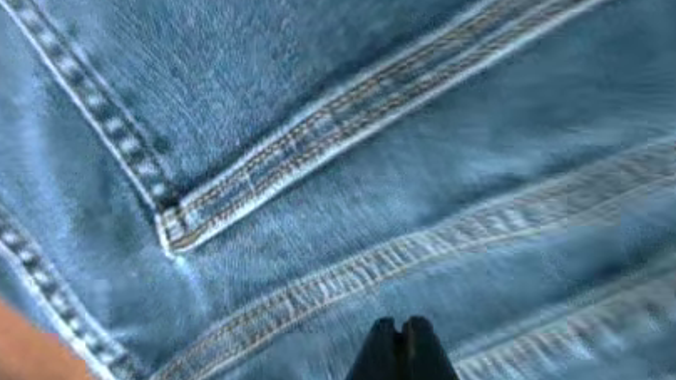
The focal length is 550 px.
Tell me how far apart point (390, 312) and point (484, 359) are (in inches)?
1.16

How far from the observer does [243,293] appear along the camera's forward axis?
0.176 meters

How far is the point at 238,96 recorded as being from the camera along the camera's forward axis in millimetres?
146

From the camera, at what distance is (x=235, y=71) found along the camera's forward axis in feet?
0.469

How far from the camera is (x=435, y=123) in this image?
13.2cm

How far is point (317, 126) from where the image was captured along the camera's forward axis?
142 mm

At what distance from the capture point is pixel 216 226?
167 millimetres

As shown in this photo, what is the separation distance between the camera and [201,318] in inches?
7.27

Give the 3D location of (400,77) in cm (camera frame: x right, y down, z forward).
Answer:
(1.5, -2.7, 12.9)

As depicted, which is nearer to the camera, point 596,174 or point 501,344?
point 596,174

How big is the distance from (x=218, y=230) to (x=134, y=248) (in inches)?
1.23

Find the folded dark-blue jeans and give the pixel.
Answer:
(372,118)

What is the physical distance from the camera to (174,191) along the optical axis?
0.167 meters

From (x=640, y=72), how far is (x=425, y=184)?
0.057 metres

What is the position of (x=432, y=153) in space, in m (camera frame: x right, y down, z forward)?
(0.024, -0.009, 0.135)

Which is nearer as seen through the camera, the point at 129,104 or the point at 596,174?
the point at 596,174

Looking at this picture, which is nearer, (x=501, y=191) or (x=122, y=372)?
(x=501, y=191)

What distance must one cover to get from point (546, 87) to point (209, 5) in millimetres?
84
